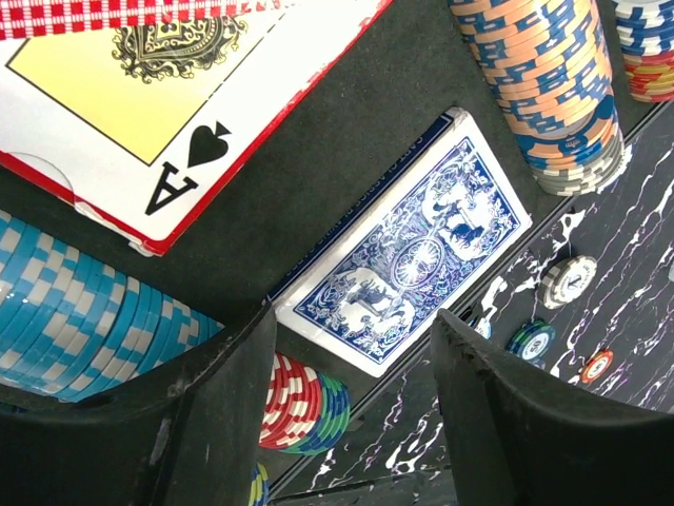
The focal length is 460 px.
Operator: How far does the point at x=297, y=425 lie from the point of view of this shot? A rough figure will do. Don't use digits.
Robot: Seven inches.
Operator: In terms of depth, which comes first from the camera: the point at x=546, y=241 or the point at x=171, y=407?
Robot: The point at x=171, y=407.
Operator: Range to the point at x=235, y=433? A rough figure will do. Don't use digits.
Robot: Four inches.
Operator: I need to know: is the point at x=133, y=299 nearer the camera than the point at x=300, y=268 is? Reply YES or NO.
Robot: YES.
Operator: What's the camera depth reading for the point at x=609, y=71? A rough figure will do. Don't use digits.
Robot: Six inches.
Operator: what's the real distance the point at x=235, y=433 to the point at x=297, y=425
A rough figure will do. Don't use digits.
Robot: Three inches.
